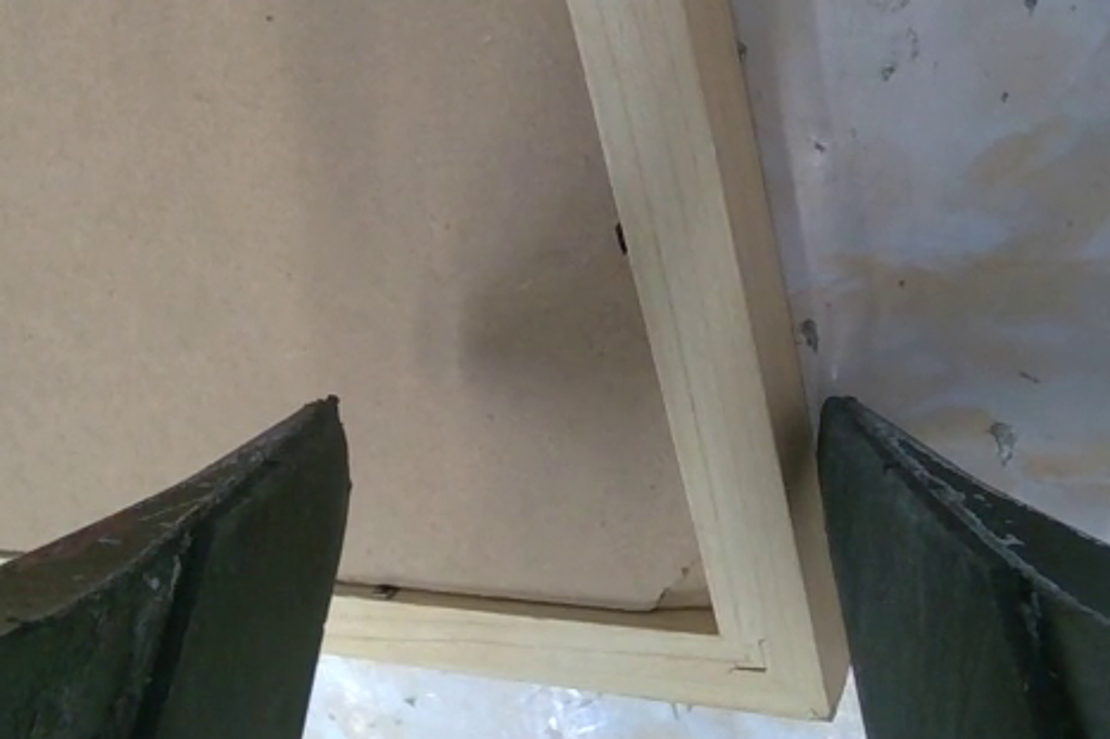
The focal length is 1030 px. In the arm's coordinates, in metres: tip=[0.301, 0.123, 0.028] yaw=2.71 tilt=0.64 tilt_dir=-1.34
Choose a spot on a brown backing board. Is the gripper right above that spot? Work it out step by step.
Brown backing board: at (103, 158)
Going straight down, the gripper lands at: (607, 395)
Gap right in the image ≈ -0.098 m
Gap up in the image ≈ 0.026 m
Image right, in the arm's axes = (cos(yaw), sin(yaw)) = (cos(2.71), sin(2.71)) = (-0.908, 0.418)
Image up, in the arm's axes = (-sin(yaw), cos(yaw)) = (-0.418, -0.908)
Move = gap right × image right + gap up × image up = -0.098 × (-0.908, 0.418) + 0.026 × (-0.418, -0.908) = (0.078, -0.065) m
Target = tip + move = (0.301, 0.123) + (0.078, -0.065) = (0.379, 0.058) m
Distance to move = √(0.078² + (-0.065)²) = 0.102 m
Lined up (within 0.02 m)? 0.102 ≥ 0.02, so no
